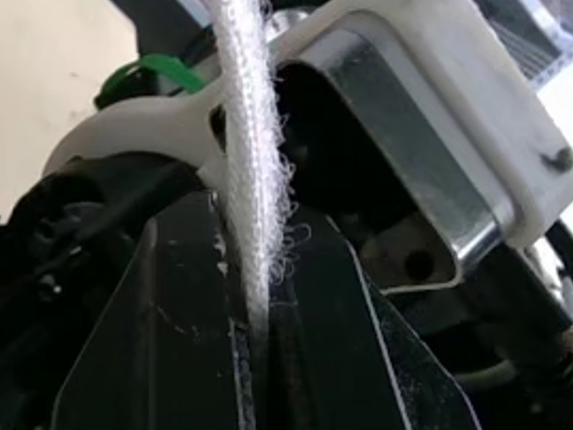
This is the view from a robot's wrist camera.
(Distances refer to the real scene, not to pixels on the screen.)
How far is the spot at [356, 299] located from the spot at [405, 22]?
6.1 cm
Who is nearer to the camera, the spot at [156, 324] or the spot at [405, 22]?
the spot at [156, 324]
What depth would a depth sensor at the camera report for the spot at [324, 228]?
8.4 cm
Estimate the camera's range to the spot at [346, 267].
7.6 cm
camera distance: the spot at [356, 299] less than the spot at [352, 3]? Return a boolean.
true
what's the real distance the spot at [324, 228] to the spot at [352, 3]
5.4 cm
